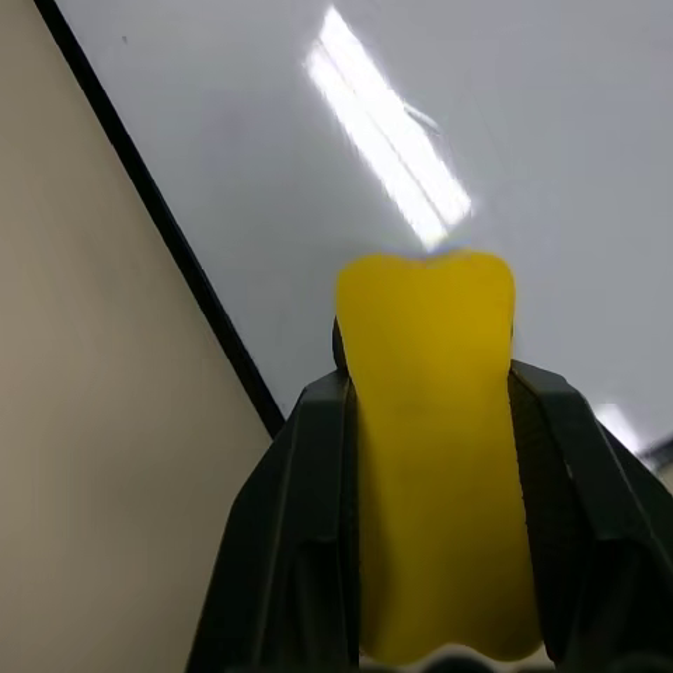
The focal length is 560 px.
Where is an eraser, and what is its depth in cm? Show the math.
Position in the image: (431, 419)
Edge pixels: (423, 261), (452, 643)
Span in the image = √((452 − 423)² + (643 − 261)²) = 383 px
Real span ≈ 6.0 cm
Depth = focal length × real span / span in the image = 560 × 6.0 / 383 = 8.8 cm
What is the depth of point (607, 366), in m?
0.113
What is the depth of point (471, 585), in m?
0.081
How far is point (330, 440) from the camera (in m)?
0.073
